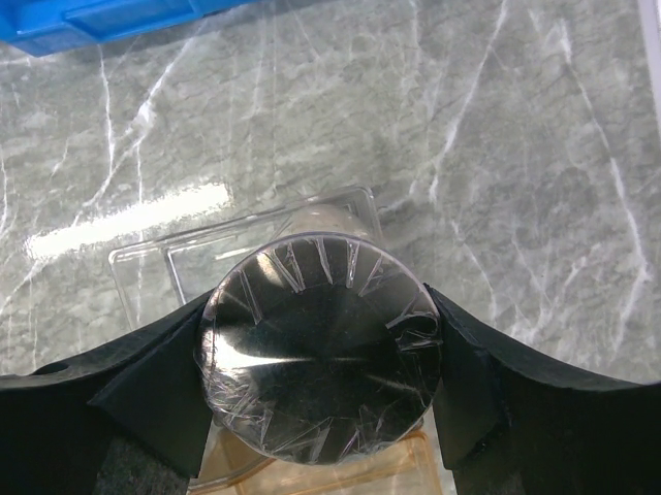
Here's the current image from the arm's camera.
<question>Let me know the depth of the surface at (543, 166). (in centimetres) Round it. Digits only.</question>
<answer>31</answer>
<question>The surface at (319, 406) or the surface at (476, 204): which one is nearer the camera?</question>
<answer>surface at (319, 406)</answer>
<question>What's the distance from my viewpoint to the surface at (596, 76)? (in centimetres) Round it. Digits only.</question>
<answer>30</answer>
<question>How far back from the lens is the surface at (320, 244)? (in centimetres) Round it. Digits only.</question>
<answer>11</answer>
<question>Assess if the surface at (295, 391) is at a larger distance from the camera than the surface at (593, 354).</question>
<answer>no</answer>
